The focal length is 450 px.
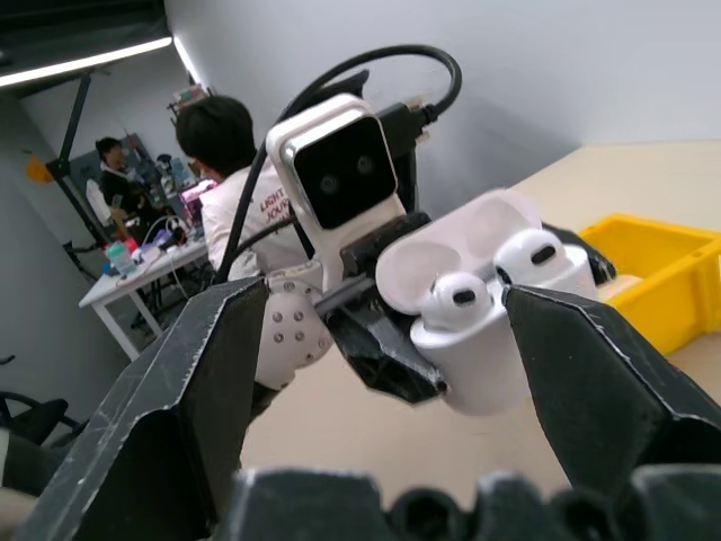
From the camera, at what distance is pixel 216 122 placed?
1.103 meters

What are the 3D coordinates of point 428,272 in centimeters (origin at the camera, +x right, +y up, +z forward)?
(2.1, -0.1, 12.4)

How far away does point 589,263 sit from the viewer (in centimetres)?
12.7

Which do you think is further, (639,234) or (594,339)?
(639,234)

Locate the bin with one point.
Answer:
(630, 272)

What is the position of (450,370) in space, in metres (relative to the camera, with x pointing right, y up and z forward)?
(0.025, -0.026, 0.115)

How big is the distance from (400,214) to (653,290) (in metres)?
0.213

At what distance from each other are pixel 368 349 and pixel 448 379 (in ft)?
0.103

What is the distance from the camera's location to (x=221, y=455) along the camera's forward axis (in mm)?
70

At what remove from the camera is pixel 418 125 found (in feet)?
0.679

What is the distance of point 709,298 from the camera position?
31.5 cm

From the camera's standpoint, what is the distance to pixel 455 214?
13.0 cm

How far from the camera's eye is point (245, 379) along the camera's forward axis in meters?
0.085

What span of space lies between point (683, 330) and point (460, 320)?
11.87 inches

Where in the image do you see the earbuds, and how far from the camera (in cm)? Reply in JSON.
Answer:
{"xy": [461, 296], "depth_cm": 11.5}

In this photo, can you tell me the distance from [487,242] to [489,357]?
0.106ft

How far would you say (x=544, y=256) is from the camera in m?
0.120

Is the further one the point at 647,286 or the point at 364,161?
the point at 647,286

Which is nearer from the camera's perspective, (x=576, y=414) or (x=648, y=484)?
(x=648, y=484)
